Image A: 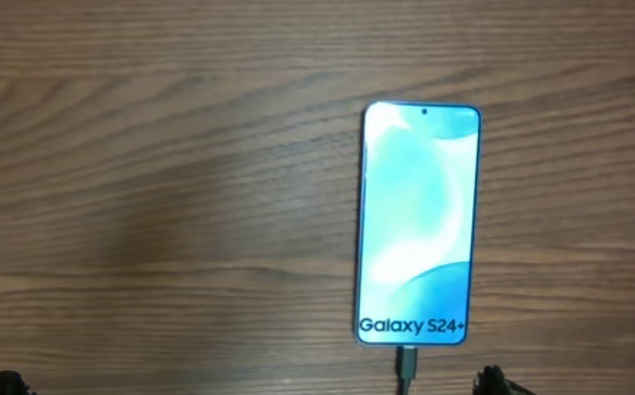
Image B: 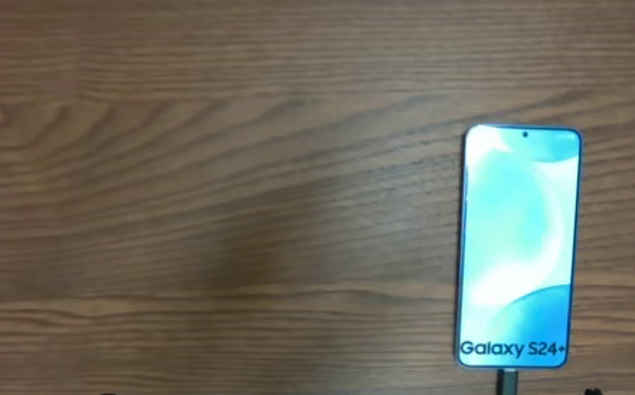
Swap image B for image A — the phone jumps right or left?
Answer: left
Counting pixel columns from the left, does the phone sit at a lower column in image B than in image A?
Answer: no
